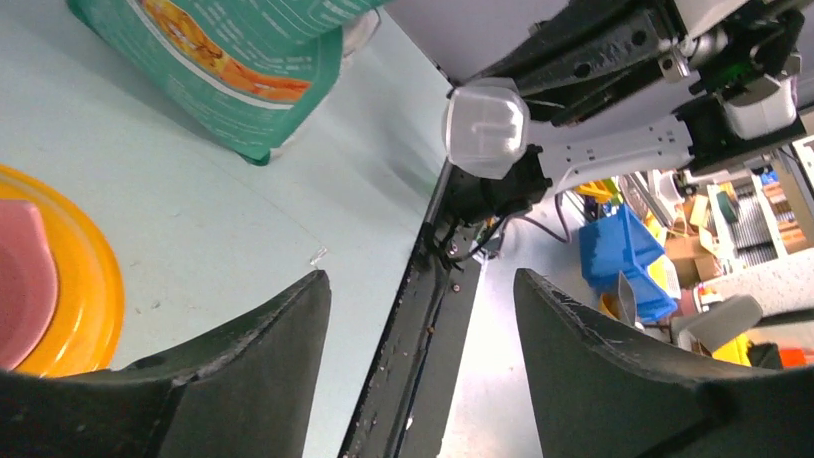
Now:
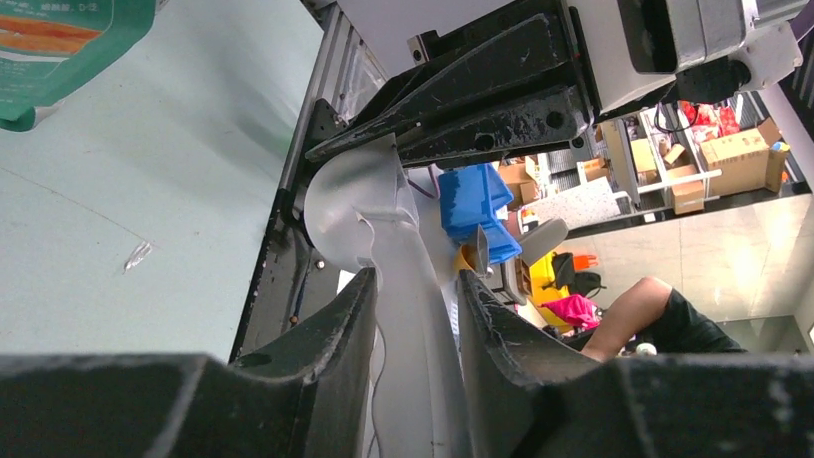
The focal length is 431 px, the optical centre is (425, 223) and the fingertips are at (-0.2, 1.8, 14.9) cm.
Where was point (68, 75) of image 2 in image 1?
[291, 120]
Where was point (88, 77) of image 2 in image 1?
[300, 122]
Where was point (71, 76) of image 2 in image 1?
[292, 121]
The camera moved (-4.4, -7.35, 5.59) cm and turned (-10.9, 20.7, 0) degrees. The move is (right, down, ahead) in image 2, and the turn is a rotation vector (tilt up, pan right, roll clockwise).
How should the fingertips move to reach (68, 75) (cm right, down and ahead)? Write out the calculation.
Match in image 1: (291, 120)
Lens distortion: small
Corrected for the turn = (291, 120) rotated by (10.9, -20.7, 0) degrees = (67, -8)
Disparity in y = -8 - 75 = -83 px
Pixels from centre = -8 - 223 = -231 px
Depth = (focal length * move down - pixels from centre * move ahead) / disparity = (431 * (-7.35) - (-231) * 5.59) / (-83) = (-3167.85 - (-1291.29)) / (-83) = -1876.56 / (-83) = 22.6 cm
Right of the camera: about -18.9 cm
Down from the camera: about -7.9 cm
Offset = (right, down, depth) - fingertips = (-18.9, -7.9, 22.6) - (-0.2, 1.8, 14.9) = (-18.7, -9.7, 7.7) cm
Would closing now pinch that exact spot? no
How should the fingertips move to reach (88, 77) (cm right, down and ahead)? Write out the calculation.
Match in image 1: (300, 122)
Lens distortion: small
Corrected for the turn = (300, 122) rotated by (10.9, -20.7, 0) degrees = (82, -3)
Disparity in y = -3 - 77 = -80 px
Pixels from centre = -3 - 223 = -226 px
Depth = (focal length * move down - pixels from centre * move ahead) / disparity = (431 * (-7.35) - (-226) * 5.59) / (-80) = (-3167.85 - (-1263.34)) / (-80) = -1904.51 / (-80) = 23.8 cm
Right of the camera: about -18.8 cm
Down from the camera: about -8.2 cm
Offset = (right, down, depth) - fingertips = (-18.8, -8.2, 23.8) - (-0.2, 1.8, 14.9) = (-18.6, -10.0, 8.9) cm
Would closing now pinch that exact spot? no
